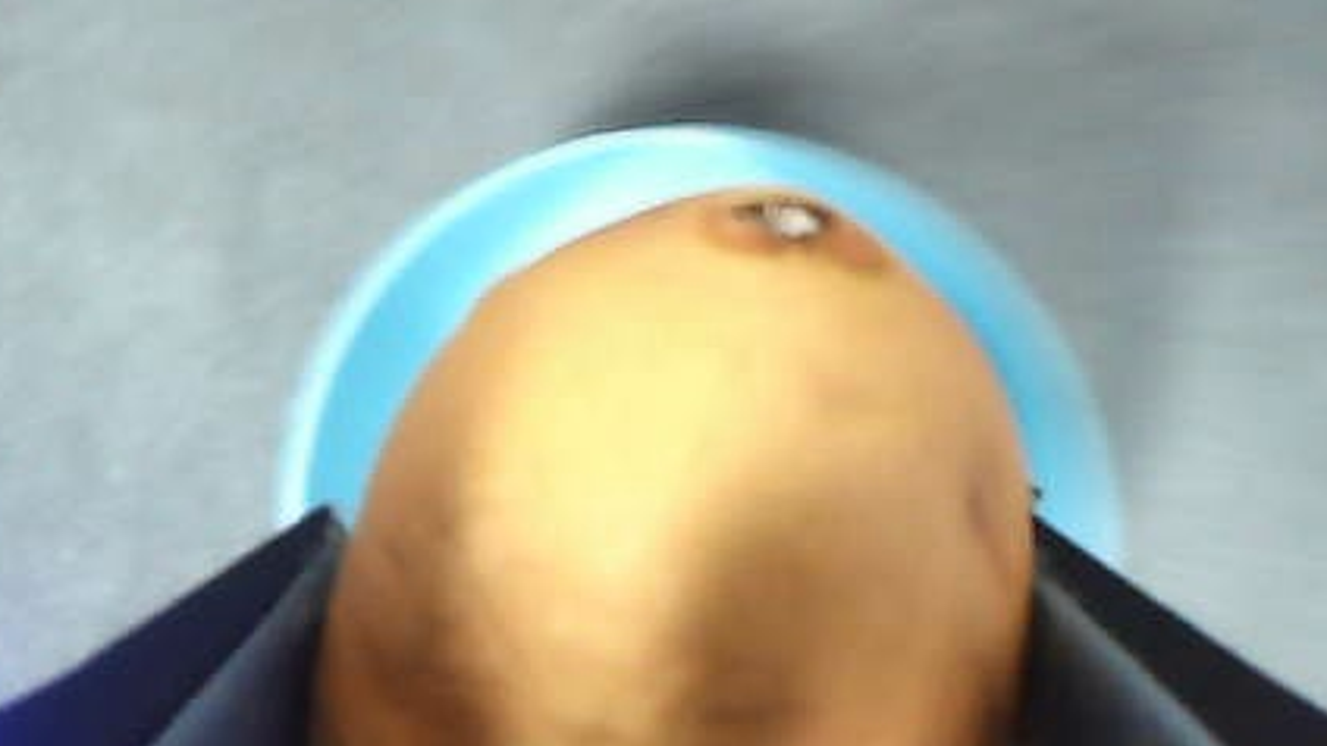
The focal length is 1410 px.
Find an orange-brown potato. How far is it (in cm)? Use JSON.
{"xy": [672, 640], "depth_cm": 8.8}
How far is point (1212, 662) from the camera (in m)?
0.10
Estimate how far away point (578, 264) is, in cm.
10.5
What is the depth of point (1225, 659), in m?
0.10
